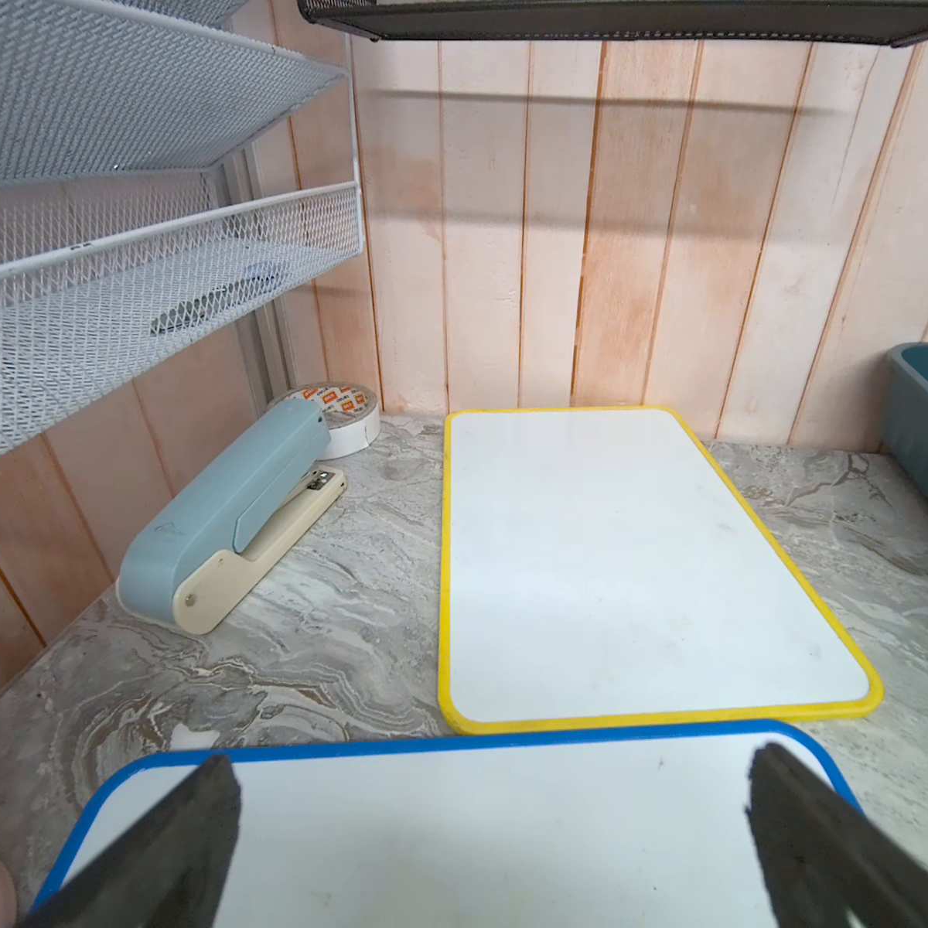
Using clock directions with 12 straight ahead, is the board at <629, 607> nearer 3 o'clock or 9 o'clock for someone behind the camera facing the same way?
3 o'clock
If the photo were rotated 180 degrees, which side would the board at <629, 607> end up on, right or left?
left
